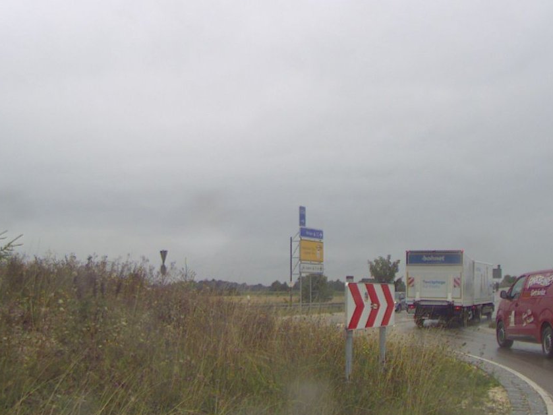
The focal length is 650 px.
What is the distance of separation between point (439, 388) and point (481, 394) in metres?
0.84

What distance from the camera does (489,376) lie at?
29.0 ft

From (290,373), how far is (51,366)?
9.09ft

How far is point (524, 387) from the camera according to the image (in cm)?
810

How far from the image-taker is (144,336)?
6.43m

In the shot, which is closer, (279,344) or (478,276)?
(279,344)

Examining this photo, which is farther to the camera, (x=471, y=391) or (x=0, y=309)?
(x=471, y=391)

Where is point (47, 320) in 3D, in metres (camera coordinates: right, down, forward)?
(-2.26, 1.06, 6.11)

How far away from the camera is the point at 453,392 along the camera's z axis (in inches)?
301

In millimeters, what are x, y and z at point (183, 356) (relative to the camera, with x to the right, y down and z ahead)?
(-977, 1499, 6673)

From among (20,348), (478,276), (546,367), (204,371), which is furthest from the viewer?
(478,276)

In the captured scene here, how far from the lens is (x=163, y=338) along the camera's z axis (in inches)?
261

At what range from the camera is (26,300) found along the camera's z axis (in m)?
7.07

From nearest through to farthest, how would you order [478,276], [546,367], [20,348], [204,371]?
[20,348], [204,371], [546,367], [478,276]

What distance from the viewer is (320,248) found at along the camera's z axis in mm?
32910

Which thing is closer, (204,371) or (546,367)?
(204,371)

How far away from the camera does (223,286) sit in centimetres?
1250

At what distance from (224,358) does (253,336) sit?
152 cm

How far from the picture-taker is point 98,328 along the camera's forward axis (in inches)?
270

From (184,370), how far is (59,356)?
131 centimetres

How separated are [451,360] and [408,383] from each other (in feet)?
9.32

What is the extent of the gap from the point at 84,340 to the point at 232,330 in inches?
85.6

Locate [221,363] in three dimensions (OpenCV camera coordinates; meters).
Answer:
(-0.58, 1.56, 6.66)
